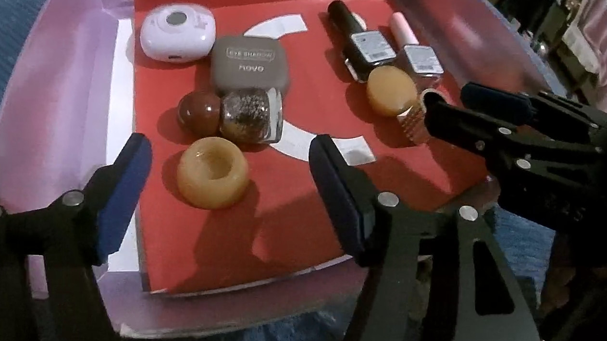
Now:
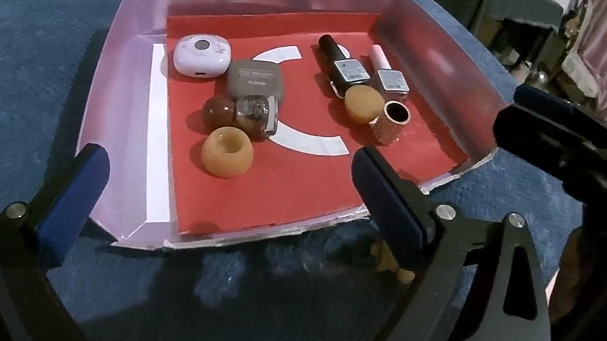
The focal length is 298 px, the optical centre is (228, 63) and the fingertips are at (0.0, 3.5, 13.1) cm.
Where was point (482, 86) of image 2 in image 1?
[517, 62]
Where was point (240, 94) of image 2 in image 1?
[229, 86]
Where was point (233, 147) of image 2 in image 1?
[220, 167]
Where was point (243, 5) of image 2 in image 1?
out of view
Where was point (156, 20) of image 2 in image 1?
out of view
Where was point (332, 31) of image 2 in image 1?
out of view
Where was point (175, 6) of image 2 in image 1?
out of view
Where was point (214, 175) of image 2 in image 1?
[195, 206]
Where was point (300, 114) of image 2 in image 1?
[310, 107]
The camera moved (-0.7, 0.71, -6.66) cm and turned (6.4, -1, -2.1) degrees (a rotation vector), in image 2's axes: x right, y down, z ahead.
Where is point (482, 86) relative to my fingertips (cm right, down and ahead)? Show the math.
Same point in image 1: (517, 62)
Lens distortion: too large to triangulate
Depth by eye: about 19.9 cm
Right of the camera: about 23.5 cm
Down from the camera: about 2.1 cm
From the fingertips = (right, down, depth) - fingertips = (23.5, 2.1, 19.9) - (0.0, 3.5, 13.1) = (23.5, -1.4, 6.8) cm
Would the fingertips close on that exact spot? no
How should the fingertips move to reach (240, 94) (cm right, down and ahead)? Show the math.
Same point in image 1: (229, 86)
Lens distortion: small
With the camera's turn undone = (229, 86) rotated by (-6.4, 1, 2.1) degrees = (233, 120)
Disparity in y = 120 - 94 = 26 px
Pixels from centre = 120 - 63 = 57 px
Depth = (focal length * move down - pixels from centre * move ahead) / disparity = (298 * 0.71 - 57 * (-6.66)) / 26 = (211.58 - (-379.62)) / 26 = 591.2 / 26 = 22.7 cm
Right of the camera = (x - centre x) * depth / focal length = (240 - 228) * 22.7 / 298 = 0.9 cm
Down from the camera = (y - centre y) * depth / focal length = (94 - 63) * 22.7 / 298 = 2.4 cm
From the fingertips = (right, down, depth) - fingertips = (0.9, 2.4, 22.7) - (0.0, 3.5, 13.1) = (0.9, -1.1, 9.6) cm
Would the fingertips close on that exact spot? no
